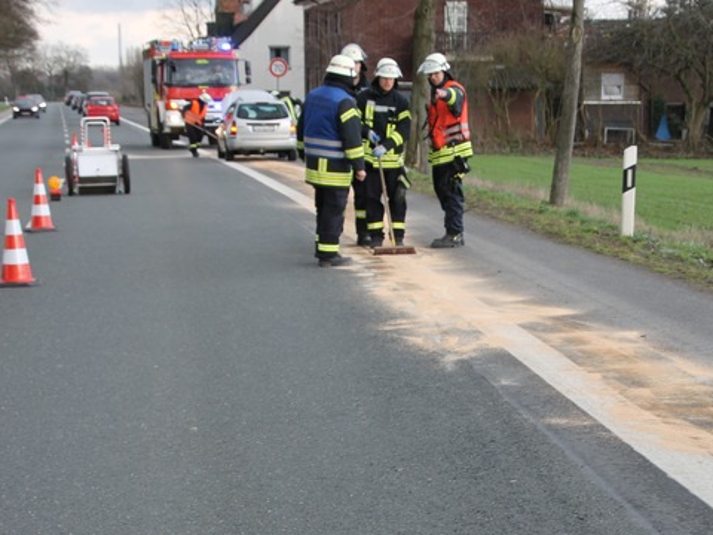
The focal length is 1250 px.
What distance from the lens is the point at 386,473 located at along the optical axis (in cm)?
542

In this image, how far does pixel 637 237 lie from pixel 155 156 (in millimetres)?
21837

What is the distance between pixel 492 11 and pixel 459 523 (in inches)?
2266

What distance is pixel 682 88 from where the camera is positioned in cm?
6021

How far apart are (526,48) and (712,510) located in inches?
2032

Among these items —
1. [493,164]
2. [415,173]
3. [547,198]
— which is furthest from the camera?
[493,164]

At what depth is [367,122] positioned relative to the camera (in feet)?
42.9

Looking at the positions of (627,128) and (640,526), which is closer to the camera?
(640,526)

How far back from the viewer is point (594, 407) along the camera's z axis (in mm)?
6374

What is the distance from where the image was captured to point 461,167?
529 inches

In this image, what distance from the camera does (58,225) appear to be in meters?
16.4

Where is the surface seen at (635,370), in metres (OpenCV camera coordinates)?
(1.63, 0.60, 7.26)

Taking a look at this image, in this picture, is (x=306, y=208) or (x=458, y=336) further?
(x=306, y=208)

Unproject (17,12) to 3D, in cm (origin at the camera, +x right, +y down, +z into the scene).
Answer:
(-1847, -1388, 6949)

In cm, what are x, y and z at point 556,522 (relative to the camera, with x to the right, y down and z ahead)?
(76, 97, 470)

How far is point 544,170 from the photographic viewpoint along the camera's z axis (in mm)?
40116

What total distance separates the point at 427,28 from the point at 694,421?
848 inches

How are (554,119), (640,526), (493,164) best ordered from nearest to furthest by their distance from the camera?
1. (640,526)
2. (493,164)
3. (554,119)

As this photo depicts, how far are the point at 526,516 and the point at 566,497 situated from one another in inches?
10.8

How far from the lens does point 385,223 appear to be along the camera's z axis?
51.8 ft

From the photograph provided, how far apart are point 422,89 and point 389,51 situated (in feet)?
113

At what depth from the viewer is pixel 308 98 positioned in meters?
12.0

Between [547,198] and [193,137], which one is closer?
[547,198]
